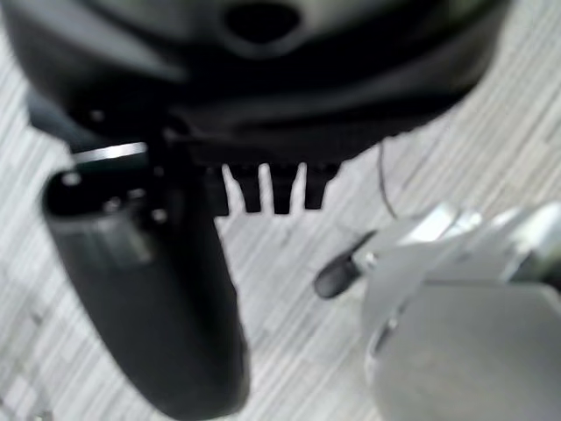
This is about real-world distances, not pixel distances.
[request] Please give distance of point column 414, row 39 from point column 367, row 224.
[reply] approx 56.4 cm
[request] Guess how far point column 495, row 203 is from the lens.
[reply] Its depth is about 56.5 cm.
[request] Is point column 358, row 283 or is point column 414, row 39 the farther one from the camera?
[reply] I'd go with point column 358, row 283.
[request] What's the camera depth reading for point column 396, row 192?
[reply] Close to 57.8 cm.
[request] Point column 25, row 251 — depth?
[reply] Approximately 65.1 cm.
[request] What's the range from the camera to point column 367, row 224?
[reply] Roughly 58.6 cm from the viewpoint.
